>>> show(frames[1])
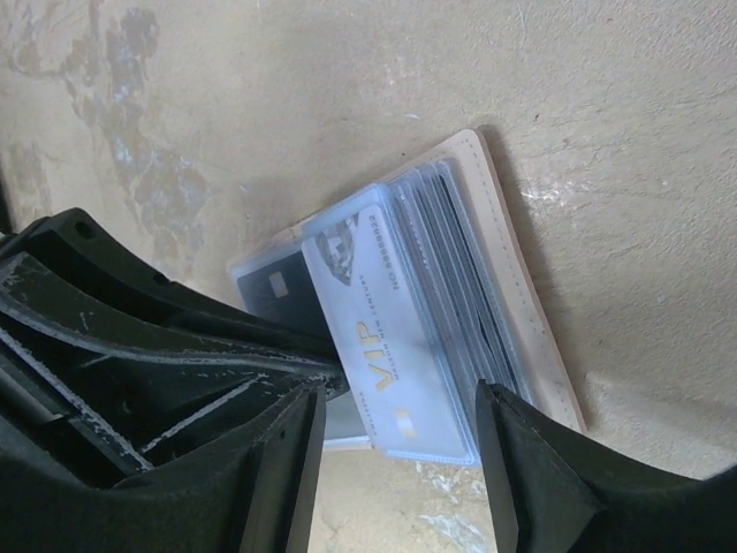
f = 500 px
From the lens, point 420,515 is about 21.5 centimetres away.
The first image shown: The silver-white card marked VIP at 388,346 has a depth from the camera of 17.5 centimetres.
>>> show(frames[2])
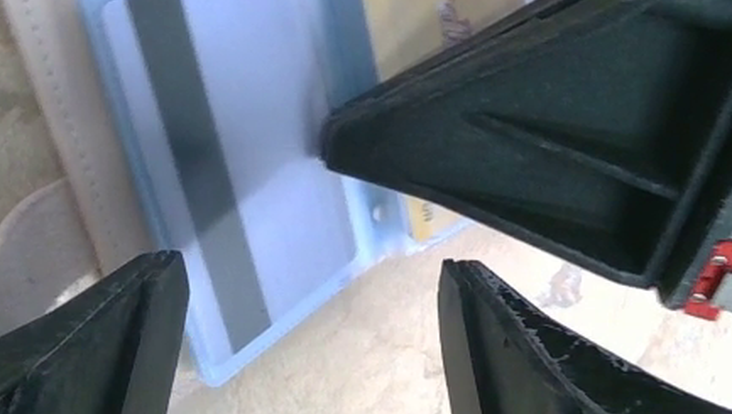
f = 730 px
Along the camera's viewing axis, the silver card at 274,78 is 17.1 centimetres out.
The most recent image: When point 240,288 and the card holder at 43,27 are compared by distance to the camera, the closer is the card holder at 43,27.
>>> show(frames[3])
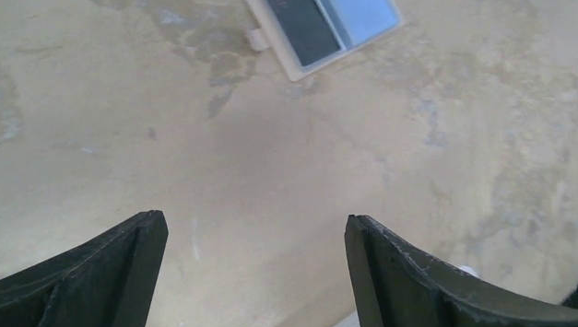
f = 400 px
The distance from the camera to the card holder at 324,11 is 40.4 centimetres.
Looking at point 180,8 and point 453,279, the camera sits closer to point 453,279.
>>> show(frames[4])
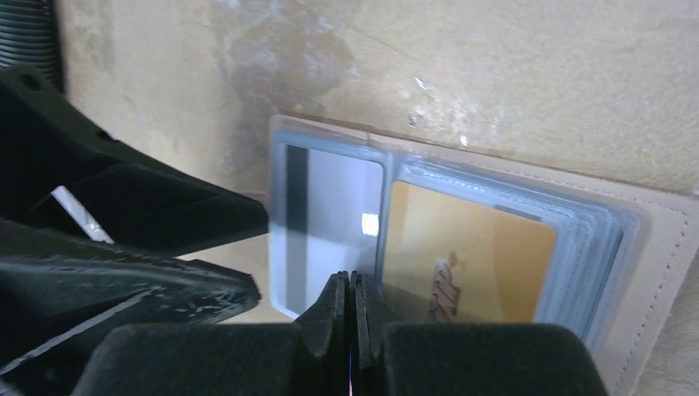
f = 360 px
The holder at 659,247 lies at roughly 9.1 centimetres from the camera.
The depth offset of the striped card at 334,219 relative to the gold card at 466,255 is 4.4 centimetres.
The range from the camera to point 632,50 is 8.9 centimetres.
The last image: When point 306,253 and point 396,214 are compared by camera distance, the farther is point 306,253.
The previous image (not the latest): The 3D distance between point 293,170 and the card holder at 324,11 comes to 16.8 centimetres.
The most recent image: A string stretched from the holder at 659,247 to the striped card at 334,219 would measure 10.8 centimetres.
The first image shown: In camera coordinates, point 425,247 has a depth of 15.9 centimetres.
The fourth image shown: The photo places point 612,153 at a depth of 9.7 centimetres.
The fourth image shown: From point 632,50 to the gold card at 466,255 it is 6.9 centimetres.
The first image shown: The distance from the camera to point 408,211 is 16.1 centimetres.
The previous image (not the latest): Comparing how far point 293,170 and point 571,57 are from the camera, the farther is point 571,57.
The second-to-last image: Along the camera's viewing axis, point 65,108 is 31.5 centimetres out.
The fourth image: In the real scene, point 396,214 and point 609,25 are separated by 7.9 centimetres, point to point.
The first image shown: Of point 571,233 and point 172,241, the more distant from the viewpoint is point 172,241.
